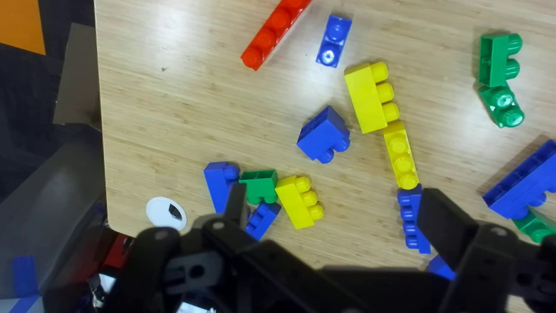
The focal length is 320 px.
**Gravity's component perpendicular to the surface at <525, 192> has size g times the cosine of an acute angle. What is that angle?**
3 degrees

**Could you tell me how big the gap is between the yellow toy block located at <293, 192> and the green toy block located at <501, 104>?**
28.7 cm

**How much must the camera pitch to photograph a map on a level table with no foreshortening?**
30 degrees

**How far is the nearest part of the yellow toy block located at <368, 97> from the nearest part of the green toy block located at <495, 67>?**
11.0 cm

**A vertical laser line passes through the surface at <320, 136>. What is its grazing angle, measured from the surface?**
86 degrees

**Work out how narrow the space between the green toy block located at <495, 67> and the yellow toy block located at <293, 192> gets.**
29.6 cm

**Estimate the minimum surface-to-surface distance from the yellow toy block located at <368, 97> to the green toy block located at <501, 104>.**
10.5 cm

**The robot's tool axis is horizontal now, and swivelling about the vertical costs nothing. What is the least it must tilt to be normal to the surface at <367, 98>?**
88 degrees

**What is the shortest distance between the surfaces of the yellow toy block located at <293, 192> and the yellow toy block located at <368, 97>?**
13.6 cm

